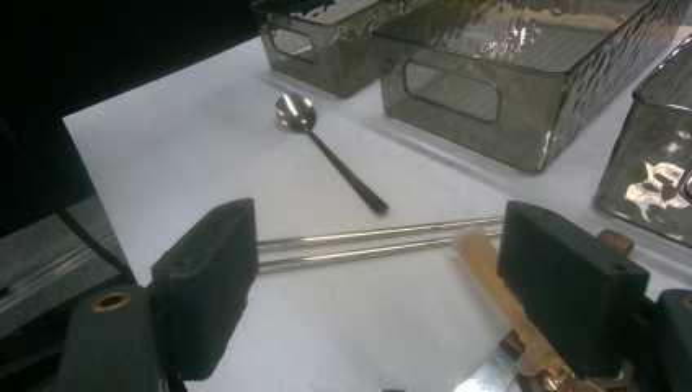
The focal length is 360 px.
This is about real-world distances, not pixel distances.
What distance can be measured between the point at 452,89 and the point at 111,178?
319 mm

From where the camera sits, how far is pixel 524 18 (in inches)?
16.80

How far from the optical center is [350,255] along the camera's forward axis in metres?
0.226

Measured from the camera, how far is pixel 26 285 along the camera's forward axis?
1.107 meters

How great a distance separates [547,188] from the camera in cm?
23.8

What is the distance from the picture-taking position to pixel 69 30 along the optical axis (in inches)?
32.08

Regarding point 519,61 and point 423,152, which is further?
point 519,61

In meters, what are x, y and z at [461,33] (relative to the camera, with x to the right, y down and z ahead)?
(0.117, -0.165, 0.358)

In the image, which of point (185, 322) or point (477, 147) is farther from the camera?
point (477, 147)

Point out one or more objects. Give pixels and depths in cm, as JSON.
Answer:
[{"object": "pale wooden stick", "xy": [487, 273], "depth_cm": 18.2}]

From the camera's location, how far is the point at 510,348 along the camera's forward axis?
16.2 centimetres

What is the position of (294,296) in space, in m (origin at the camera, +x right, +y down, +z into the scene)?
(-0.030, 0.060, 0.211)

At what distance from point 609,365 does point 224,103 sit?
1.361ft

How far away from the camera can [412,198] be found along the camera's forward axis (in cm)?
25.3

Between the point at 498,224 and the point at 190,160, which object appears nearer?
the point at 498,224

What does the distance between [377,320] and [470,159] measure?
14.7 centimetres

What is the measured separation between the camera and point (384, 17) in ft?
1.156

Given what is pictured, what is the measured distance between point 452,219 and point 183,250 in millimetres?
192
